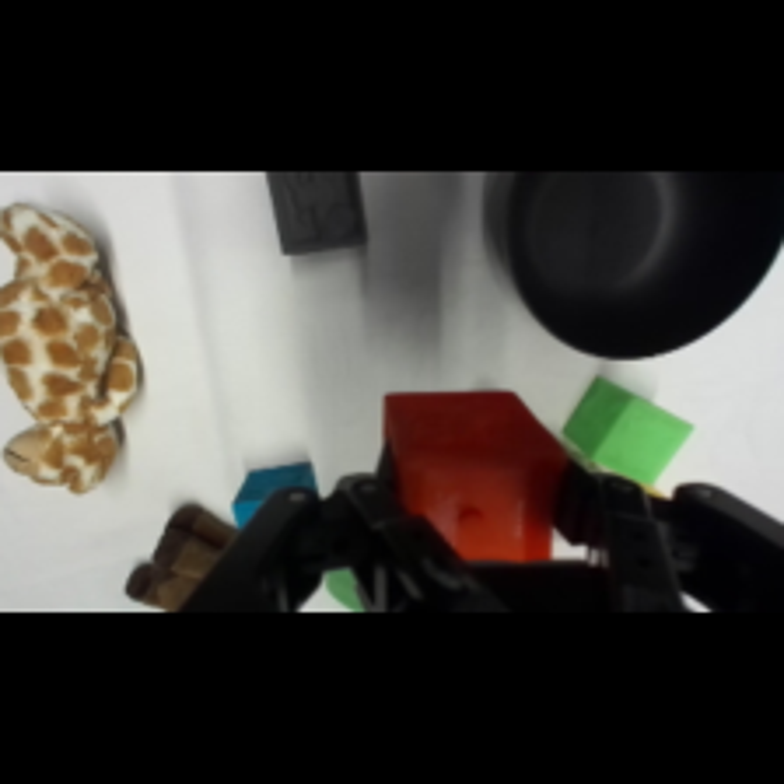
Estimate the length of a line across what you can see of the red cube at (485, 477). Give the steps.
Real span ≈ 4.9 cm
Endpoints: (397, 477), (558, 477)
Span in pixels = 558 − 397 = 161 px
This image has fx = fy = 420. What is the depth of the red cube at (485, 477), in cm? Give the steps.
Depth = focal length × real span ÷ span in pixels = 420 × 4.9 ÷ 161 = 12.8 cm
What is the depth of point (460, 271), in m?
0.32
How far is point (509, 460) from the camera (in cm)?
12.7
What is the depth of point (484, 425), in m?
0.15
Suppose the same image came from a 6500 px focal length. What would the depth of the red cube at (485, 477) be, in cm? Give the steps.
Depth = focal length × real span ÷ span in pixels = 6500 × 4.9 ÷ 161 = 197.8 cm
